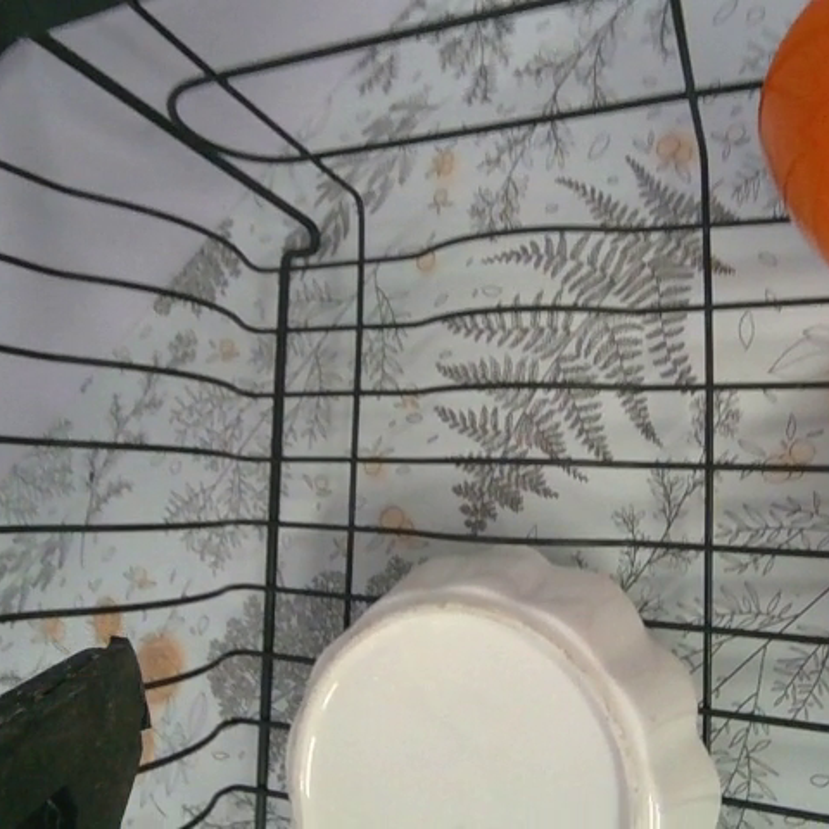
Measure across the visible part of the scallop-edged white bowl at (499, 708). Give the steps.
Physical span ≈ 12.1 cm
Edges: (308, 688), (693, 688)
Span in pixels = 693 − 308 = 385 px
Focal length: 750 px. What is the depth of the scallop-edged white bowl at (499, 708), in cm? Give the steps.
Distance = focal length × physical span / span in pixels = 750 × 12.1 / 385 = 23.6 cm
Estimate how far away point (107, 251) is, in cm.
33.5
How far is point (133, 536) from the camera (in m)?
0.360
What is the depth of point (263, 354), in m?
0.342
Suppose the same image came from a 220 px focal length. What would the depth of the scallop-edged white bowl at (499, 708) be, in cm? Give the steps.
Distance = focal length × physical span / span in pixels = 220 × 12.1 / 385 = 6.9 cm
